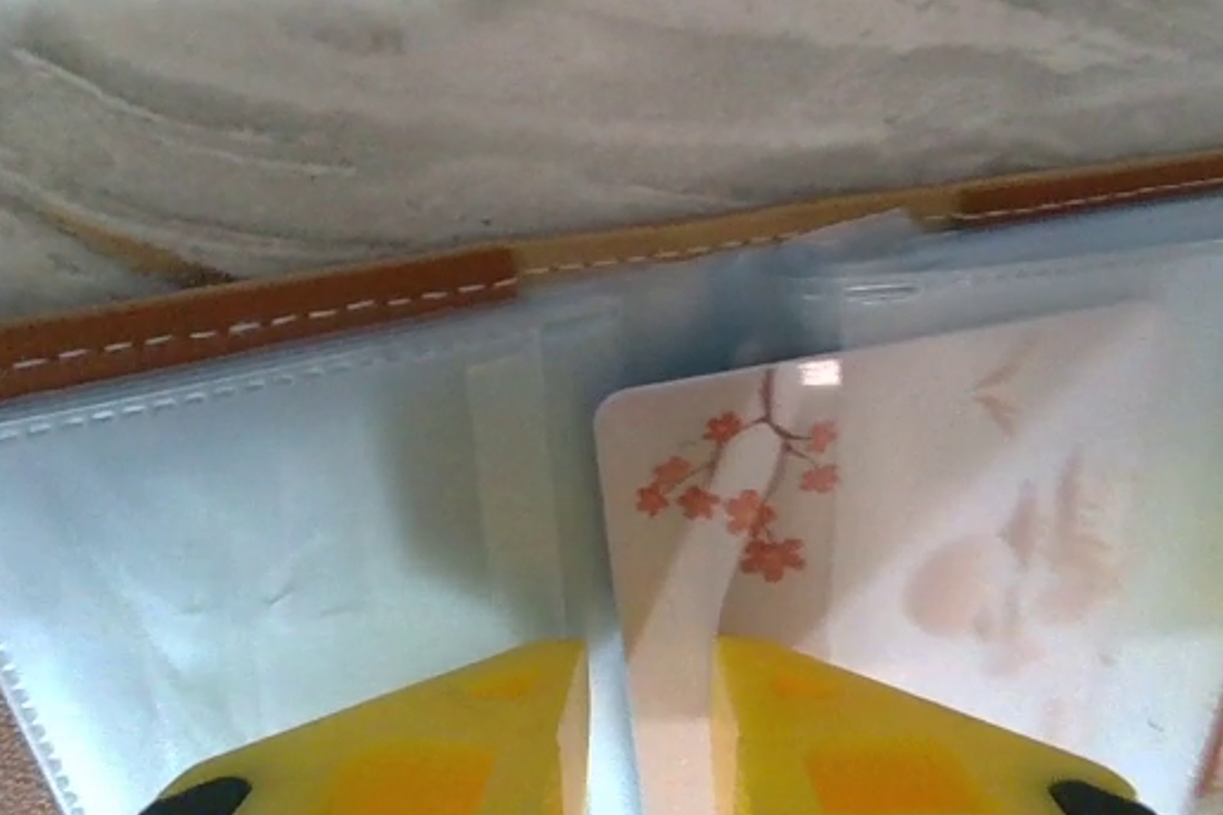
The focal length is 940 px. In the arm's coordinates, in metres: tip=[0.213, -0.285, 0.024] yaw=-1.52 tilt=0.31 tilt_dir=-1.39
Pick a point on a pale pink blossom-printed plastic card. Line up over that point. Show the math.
Pale pink blossom-printed plastic card: at (905, 509)
Spot straight below the gripper: (647, 684)
Error right in the picture: about 0.028 m
Error up in the picture: about 0.015 m
Picture right, in the arm's axes = (cos(yaw), sin(yaw)) = (cos(-1.52), sin(-1.52)) = (0.051, -0.999)
Picture up, in the arm's axes = (-sin(yaw), cos(yaw)) = (0.999, 0.051)
Move = error right * picture right + error up * picture up = 0.028 * (0.051, -0.999) + 0.015 * (0.999, 0.051) = (0.016, -0.027) m
Target = tip + move = (0.213, -0.285) + (0.016, -0.027) = (0.229, -0.312) m
Distance to move = sqrt(0.016^2 + (-0.027)^2) = 0.031 m
Lined up to begin with (within 0.02 m)? 0.031 >= 0.02, so no
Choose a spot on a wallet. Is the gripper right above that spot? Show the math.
Wallet: at (459, 371)
Spot straight below the gripper: (647, 684)
Error right in the picture: about -0.015 m
Error up in the picture: about 0.035 m
Picture right, in the arm's axes = (cos(yaw), sin(yaw)) = (cos(-1.52), sin(-1.52)) = (0.051, -0.999)
Picture up, in the arm's axes = (-sin(yaw), cos(yaw)) = (0.999, 0.051)
Move = error right * picture right + error up * picture up = -0.015 * (0.051, -0.999) + 0.035 * (0.999, 0.051) = (0.034, 0.017) m
Target = tip + move = (0.213, -0.285) + (0.034, 0.017) = (0.247, -0.268) m
Distance to move = sqrt(0.034^2 + 0.017^2) = 0.038 m
Lined up (within 0.02 m)? 0.038 >= 0.02, so no
